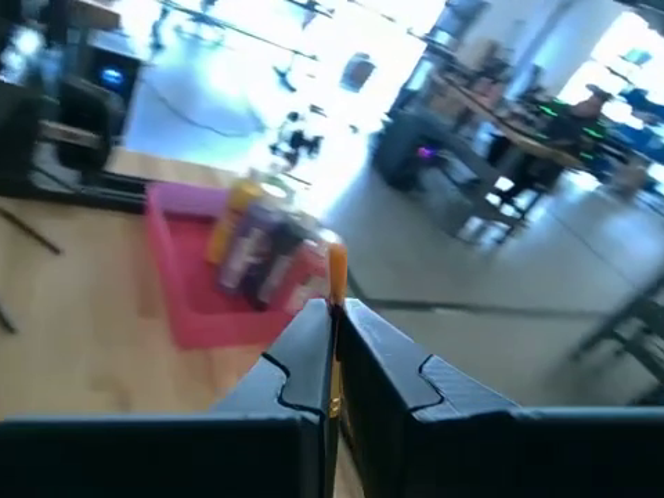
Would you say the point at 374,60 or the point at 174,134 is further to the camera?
the point at 374,60

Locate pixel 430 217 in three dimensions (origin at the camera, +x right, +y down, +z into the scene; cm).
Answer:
(74.9, -23.9, 350.6)

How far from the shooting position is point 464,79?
3.694m

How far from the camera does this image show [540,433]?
36 millimetres

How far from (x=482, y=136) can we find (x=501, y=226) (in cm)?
73.8

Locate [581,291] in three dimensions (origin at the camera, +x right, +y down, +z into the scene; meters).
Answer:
(1.944, 0.329, 3.643)

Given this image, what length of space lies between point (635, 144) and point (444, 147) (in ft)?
8.046

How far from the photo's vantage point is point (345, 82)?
4468mm

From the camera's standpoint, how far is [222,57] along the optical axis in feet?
13.797

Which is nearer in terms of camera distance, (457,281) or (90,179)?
(90,179)

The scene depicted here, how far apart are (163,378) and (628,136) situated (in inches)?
212.45

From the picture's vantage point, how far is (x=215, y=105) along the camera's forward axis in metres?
3.219

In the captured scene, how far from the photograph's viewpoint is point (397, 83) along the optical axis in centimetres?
429.8

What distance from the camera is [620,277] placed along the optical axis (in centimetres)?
433.5

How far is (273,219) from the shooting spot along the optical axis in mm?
553

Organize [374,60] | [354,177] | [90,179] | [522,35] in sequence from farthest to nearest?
[374,60], [522,35], [354,177], [90,179]

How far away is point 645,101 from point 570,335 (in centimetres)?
287.0
